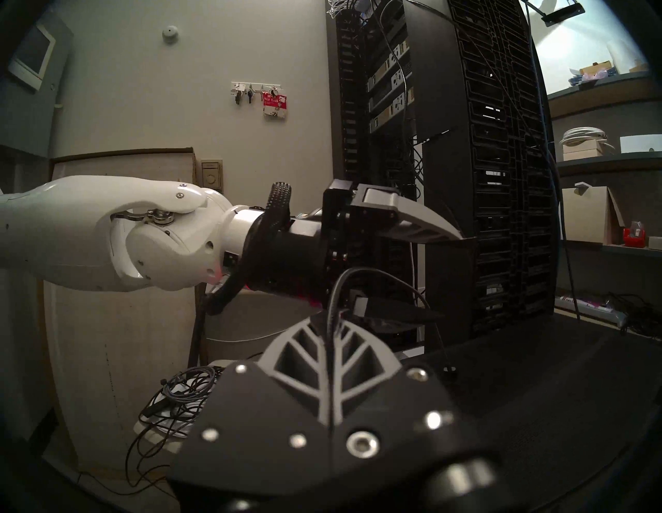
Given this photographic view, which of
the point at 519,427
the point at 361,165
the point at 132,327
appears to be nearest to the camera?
the point at 519,427

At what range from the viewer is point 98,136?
84.6 cm

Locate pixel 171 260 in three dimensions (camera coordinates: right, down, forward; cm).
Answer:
(-13.2, 0.9, 20.2)

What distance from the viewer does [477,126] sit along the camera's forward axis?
16.88 inches

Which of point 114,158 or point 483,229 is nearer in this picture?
point 483,229

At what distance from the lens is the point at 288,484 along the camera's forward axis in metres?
0.042

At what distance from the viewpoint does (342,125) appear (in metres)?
1.021

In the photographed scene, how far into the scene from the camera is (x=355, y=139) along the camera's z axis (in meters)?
1.041

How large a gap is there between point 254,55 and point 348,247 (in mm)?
1243

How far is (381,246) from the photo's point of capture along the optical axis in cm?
111.0

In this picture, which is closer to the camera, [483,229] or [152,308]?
[483,229]

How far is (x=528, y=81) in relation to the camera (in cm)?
47.0

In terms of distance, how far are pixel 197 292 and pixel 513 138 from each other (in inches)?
39.38

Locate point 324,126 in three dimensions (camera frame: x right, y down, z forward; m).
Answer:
(-0.015, -0.574, 1.141)

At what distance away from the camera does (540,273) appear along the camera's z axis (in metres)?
0.515

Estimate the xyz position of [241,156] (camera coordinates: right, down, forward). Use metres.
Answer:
(-0.364, -0.399, 1.042)

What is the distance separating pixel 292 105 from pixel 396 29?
1.746ft

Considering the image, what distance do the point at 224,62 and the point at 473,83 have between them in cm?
104.2

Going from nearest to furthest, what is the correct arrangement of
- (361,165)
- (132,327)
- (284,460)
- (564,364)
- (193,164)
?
1. (284,460)
2. (564,364)
3. (132,327)
4. (193,164)
5. (361,165)

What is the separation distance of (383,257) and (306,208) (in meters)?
0.417

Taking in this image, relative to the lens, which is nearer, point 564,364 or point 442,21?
point 564,364

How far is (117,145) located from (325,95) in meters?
0.934

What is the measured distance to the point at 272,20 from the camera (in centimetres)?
101.9
